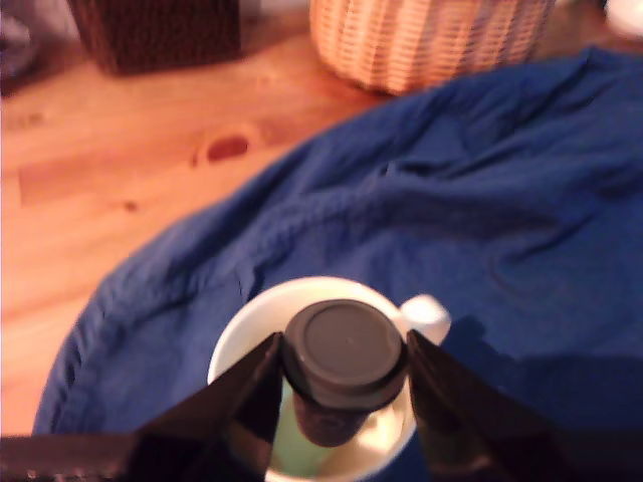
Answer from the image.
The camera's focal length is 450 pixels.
Tell me: the point at (x=83, y=59) or the dark brown capsule at (x=343, y=366), which is nearer the camera? Answer: dark brown capsule at (x=343, y=366)
Depth ordering question: the point at (x=125, y=43) in front of the point at (x=381, y=415) relative to the camera? Reply YES or NO. Answer: NO
What is the distance between the camera and the point at (x=523, y=50) (m)? Number only. Answer: 0.401
Between the dark brown capsule at (x=343, y=366) and the point at (x=83, y=59), what's the distance (m)? Number only. Answer: 0.465
Which of these is closer to the viewer: the point at (x=301, y=289) or the point at (x=405, y=372)? Answer: point at (x=405, y=372)
At what distance from the camera does the point at (x=136, y=462) appear (m)? Number only. Answer: 0.055
how far away is the point at (x=405, y=372) from the point at (x=301, y=289)
(Unit: m) Number only. Answer: 0.084
